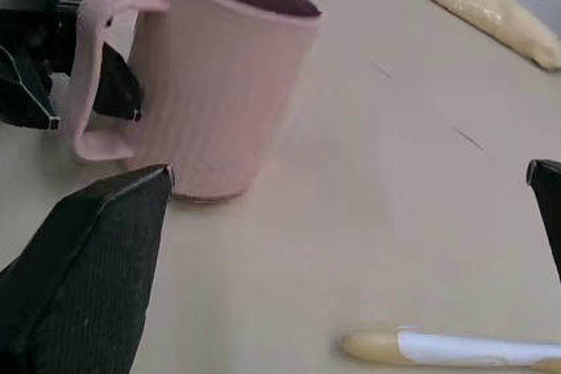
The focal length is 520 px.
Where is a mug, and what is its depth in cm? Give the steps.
Position in the image: (225, 36)
Edge pixels: (77, 32), (283, 109)
Apparent size = √((283 - 77)² + (109 - 32)²) = 220 px
Real size ≈ 8.9 cm
Distance = focal length × real size / apparent size = 520 × 8.9 / 220 = 21.0 cm
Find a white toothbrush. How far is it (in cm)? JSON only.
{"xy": [393, 348], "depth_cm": 20.7}
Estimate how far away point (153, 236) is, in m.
0.094
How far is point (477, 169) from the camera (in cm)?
35.6
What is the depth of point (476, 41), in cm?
60.3
